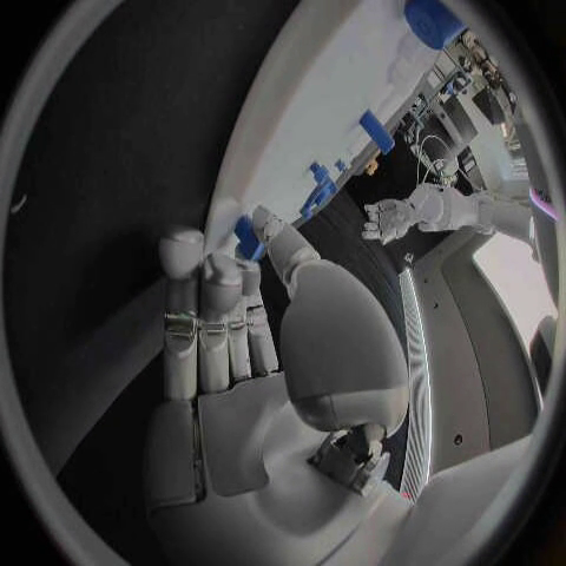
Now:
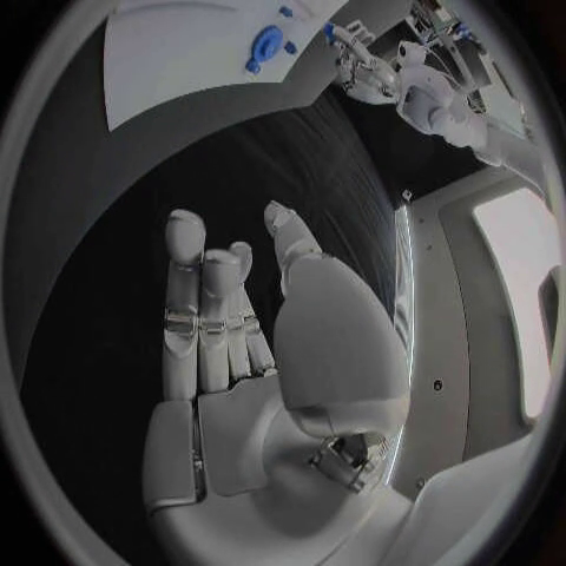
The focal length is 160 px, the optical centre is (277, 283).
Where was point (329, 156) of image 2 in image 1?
[338, 241]
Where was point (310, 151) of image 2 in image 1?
[322, 240]
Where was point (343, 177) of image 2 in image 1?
[352, 259]
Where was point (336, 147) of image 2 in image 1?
[343, 230]
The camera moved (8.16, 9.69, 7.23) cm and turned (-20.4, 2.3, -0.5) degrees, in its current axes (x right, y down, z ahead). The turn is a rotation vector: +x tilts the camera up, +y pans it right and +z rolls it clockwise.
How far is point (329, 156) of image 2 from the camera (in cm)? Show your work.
Same point in image 1: (338, 241)
Lens distortion: too large to triangulate
Depth by eye ≈ 129.1 cm
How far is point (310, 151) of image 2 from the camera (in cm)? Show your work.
Same point in image 1: (322, 240)
Lens distortion: too large to triangulate
Depth by eye ≈ 111.8 cm
